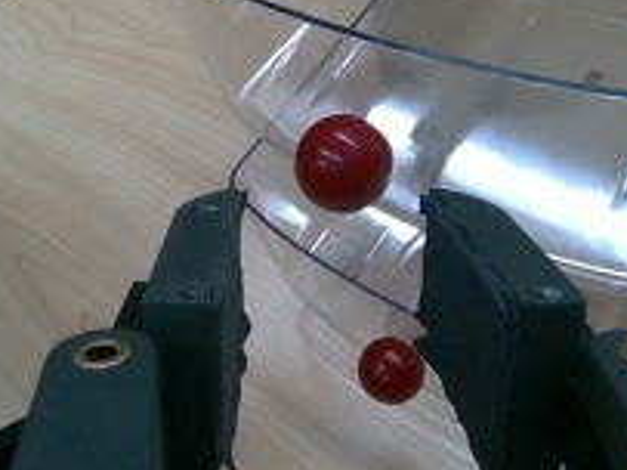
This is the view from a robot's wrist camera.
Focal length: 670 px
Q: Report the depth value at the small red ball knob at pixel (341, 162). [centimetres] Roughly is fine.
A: 10cm.
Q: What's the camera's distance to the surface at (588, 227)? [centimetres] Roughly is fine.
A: 24cm.
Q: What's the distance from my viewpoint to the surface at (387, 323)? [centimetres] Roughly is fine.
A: 23cm.
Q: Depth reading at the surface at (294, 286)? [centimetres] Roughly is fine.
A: 25cm.
